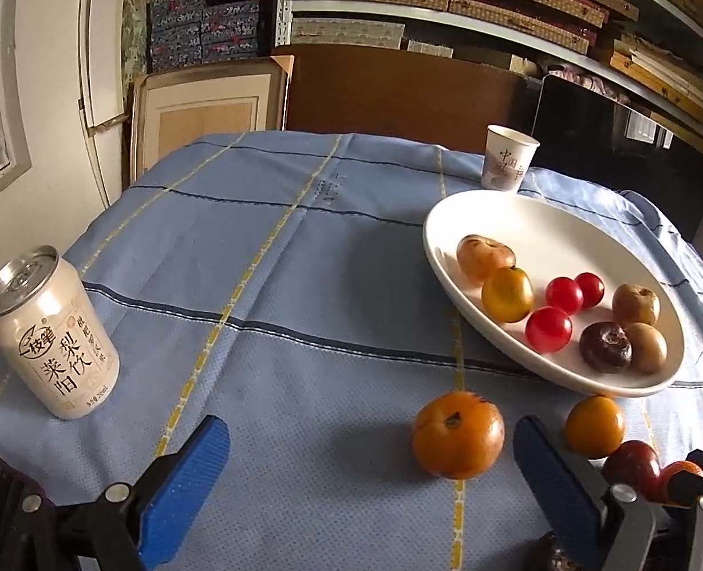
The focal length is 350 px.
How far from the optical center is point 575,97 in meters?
0.911

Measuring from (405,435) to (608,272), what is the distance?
0.295m

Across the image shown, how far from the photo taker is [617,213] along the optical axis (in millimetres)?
477

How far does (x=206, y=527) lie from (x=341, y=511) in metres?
0.067

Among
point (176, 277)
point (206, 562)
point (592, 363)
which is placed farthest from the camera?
point (176, 277)

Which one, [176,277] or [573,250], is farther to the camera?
[573,250]

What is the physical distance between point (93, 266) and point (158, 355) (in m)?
0.137

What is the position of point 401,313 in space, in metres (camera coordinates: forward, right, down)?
(0.246, 0.035, 0.019)

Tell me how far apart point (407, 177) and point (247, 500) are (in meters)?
0.409

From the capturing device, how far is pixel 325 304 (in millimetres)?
247

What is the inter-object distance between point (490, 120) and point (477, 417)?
1.245 metres

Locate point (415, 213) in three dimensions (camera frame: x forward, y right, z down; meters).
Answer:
(0.364, 0.067, -0.077)

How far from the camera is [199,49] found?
3.597 feet

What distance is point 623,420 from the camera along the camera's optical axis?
145 mm

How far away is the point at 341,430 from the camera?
17.6 cm

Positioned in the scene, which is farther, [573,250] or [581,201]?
[581,201]

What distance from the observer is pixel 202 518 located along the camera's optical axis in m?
0.131

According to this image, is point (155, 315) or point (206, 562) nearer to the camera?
point (206, 562)

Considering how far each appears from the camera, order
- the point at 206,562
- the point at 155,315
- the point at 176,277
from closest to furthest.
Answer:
the point at 206,562
the point at 155,315
the point at 176,277

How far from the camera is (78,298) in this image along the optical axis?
5.86 inches

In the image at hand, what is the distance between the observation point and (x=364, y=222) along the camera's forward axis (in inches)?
13.35

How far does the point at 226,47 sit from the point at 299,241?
1287mm

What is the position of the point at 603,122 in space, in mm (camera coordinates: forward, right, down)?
(928, 884, -619)
